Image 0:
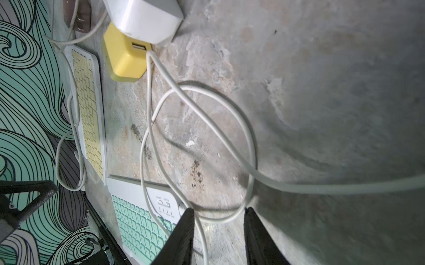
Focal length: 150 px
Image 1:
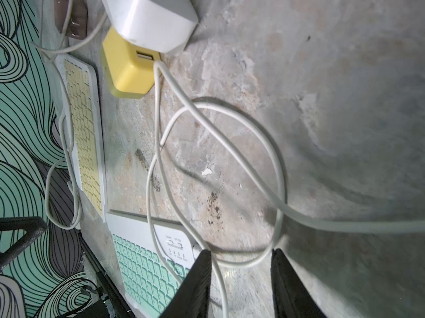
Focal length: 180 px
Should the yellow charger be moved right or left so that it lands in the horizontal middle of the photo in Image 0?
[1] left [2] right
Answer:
2
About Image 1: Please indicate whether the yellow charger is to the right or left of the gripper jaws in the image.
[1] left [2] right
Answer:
1
